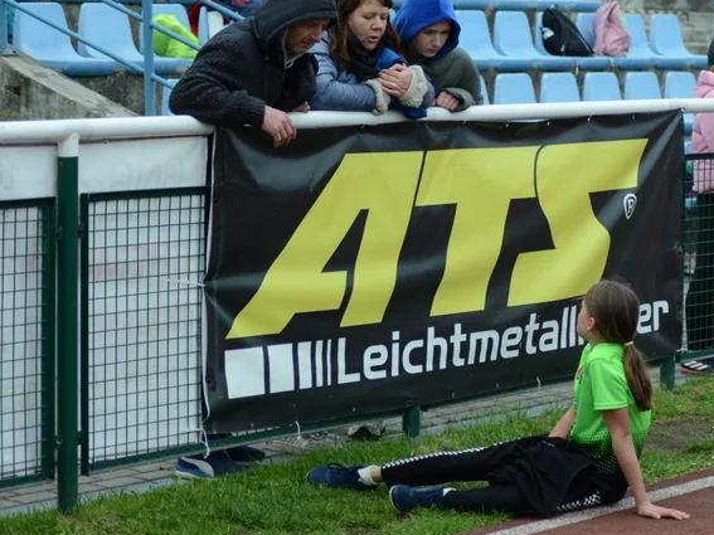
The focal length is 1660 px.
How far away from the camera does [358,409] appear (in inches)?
286

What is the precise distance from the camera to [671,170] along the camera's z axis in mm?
8570

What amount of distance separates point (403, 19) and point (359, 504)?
233cm

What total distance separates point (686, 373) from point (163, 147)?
3938 millimetres

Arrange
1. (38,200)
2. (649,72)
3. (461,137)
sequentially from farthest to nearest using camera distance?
(649,72), (461,137), (38,200)

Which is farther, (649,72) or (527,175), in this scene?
(649,72)

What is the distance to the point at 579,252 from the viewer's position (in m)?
8.07

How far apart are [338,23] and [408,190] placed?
31.7 inches

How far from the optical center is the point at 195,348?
22.0 feet

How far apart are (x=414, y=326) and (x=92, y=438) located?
167cm

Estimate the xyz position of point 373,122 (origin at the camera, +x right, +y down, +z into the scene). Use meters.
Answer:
(0.07, -0.62, 7.12)

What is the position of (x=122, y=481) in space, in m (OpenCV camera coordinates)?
(-0.97, 0.89, 6.94)

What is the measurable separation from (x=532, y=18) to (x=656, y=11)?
9.27ft

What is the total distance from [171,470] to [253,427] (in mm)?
465

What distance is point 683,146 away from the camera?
28.2ft

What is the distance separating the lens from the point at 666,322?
28.4 feet

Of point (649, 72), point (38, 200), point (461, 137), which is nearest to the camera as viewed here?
point (38, 200)

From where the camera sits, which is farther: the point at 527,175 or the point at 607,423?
the point at 527,175

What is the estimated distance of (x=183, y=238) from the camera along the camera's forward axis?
6.61m

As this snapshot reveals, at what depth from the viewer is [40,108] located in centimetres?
1022

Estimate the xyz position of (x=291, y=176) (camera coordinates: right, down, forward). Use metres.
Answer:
(-0.27, -0.37, 6.87)

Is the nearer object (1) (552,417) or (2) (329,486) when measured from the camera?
(2) (329,486)

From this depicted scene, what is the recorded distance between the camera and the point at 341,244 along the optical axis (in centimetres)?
707
